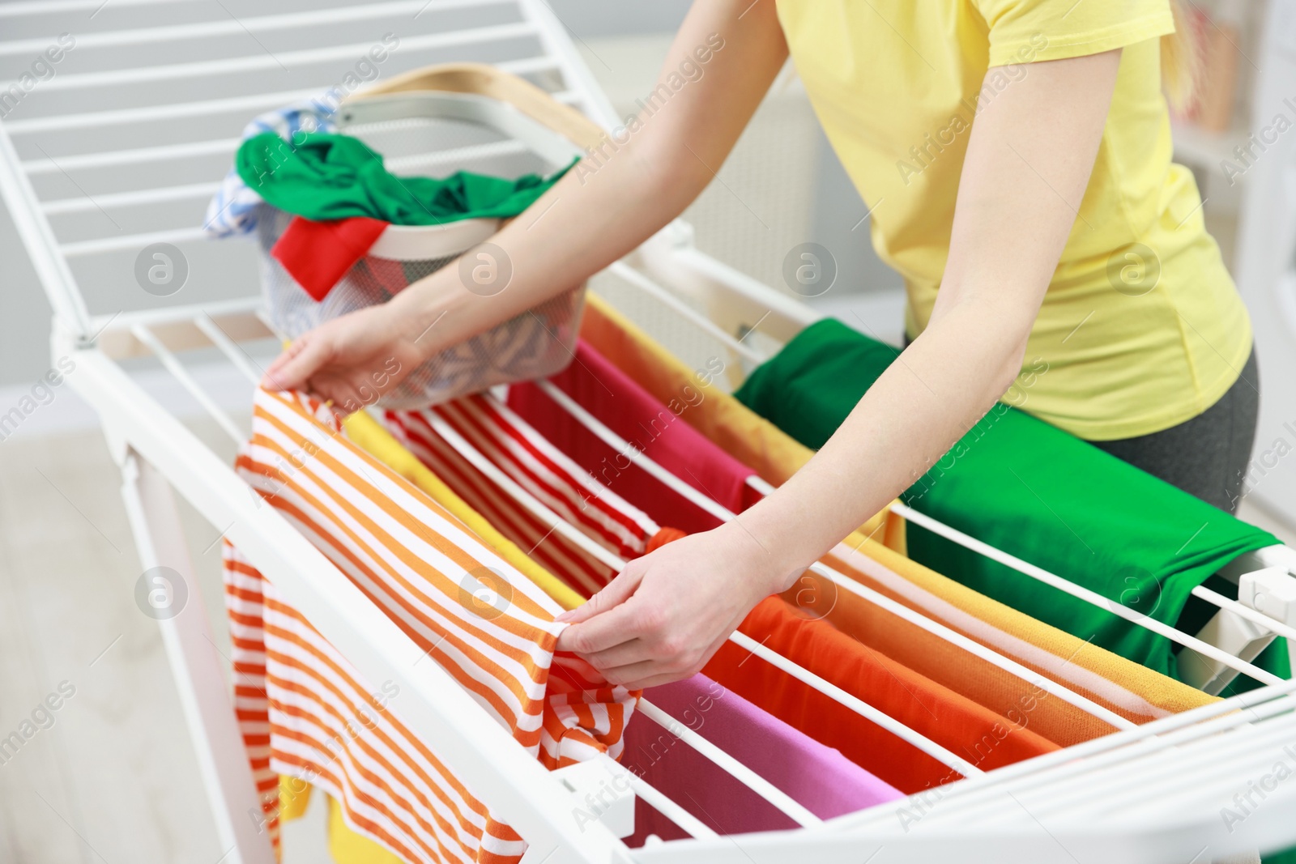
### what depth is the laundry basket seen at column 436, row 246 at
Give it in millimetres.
1765

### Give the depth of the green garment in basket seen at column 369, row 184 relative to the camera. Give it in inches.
70.4

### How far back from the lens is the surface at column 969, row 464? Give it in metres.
1.646

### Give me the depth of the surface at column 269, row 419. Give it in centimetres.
169.3

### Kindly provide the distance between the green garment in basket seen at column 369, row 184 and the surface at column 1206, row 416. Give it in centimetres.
83.5

